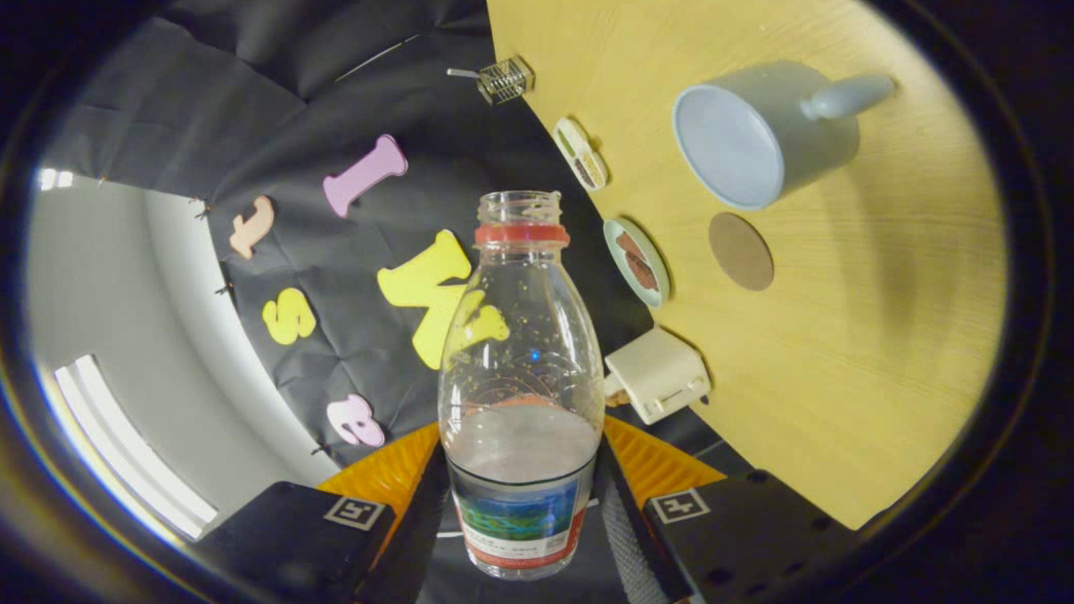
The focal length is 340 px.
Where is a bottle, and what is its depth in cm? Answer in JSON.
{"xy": [522, 407], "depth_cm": 9.0}
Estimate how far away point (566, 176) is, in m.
0.783
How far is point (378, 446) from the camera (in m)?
1.061
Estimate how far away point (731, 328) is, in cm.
37.2
